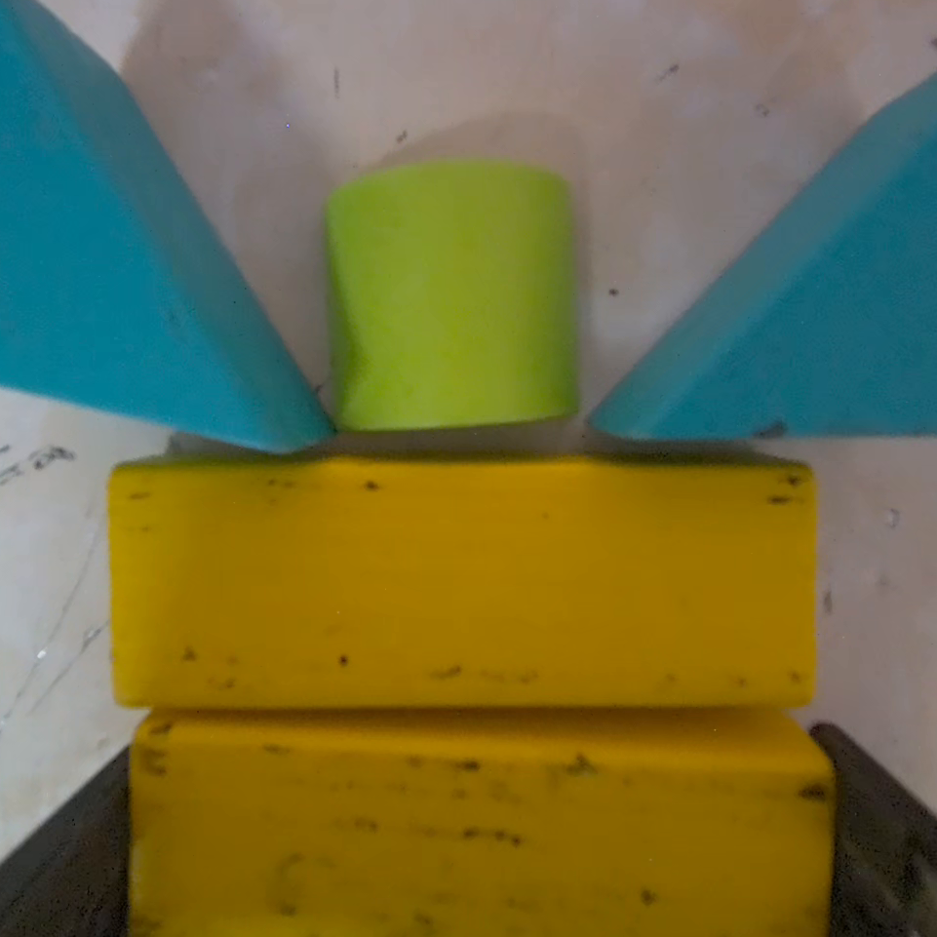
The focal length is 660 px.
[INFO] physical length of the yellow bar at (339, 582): 0.090 meters
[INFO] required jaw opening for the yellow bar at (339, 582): 0.029 meters
